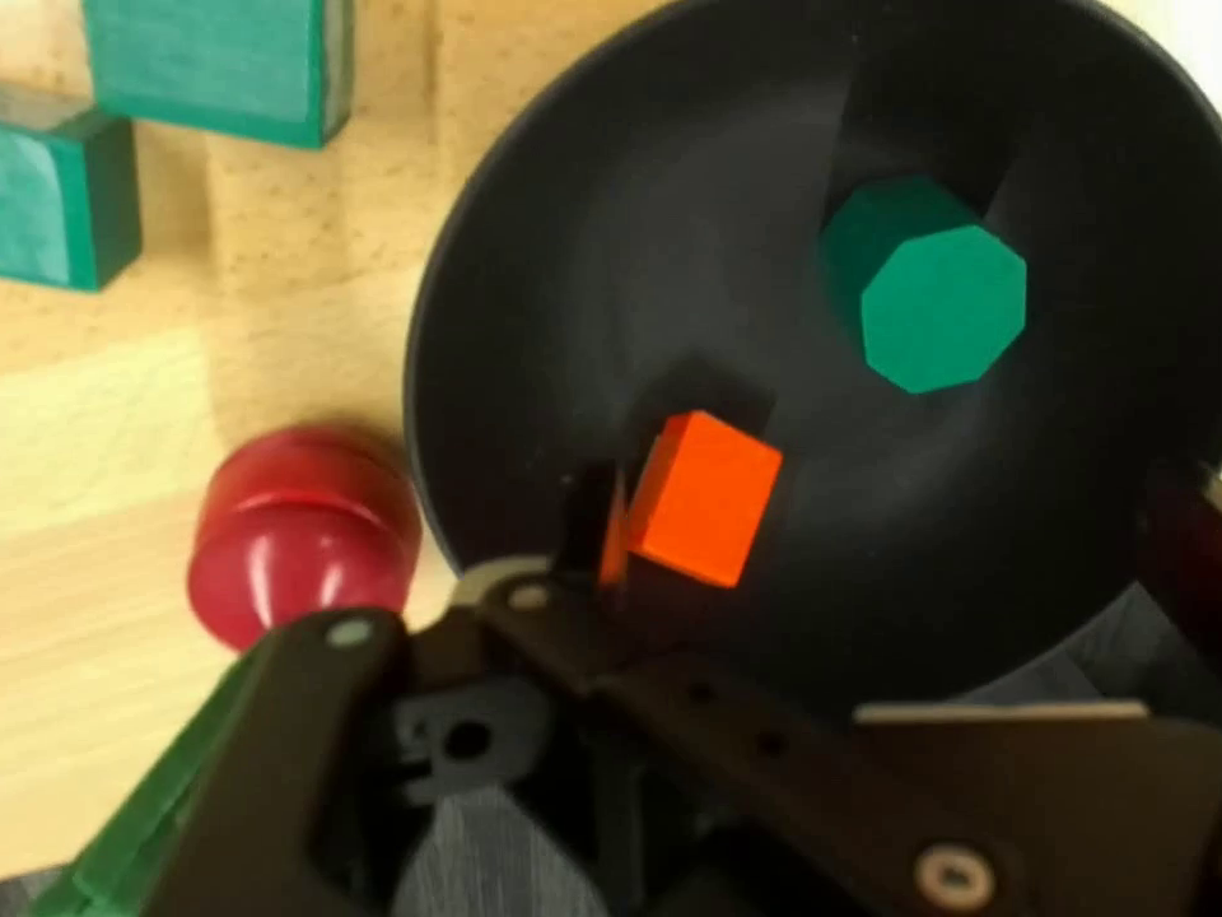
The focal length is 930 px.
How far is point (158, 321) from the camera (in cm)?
22.5
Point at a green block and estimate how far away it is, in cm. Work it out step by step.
Pixel: (24, 163)
Edges: (8, 277), (40, 91)
Size in the image = √((40 - 8)² + (277 - 91)²) = 189 px
Actual size ≈ 3.8 cm
Distance from the camera = focal length × actual size / size in the image = 930 × 3.8 / 189 = 18.7 cm
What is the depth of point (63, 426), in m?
0.24
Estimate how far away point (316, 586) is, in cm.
20.9
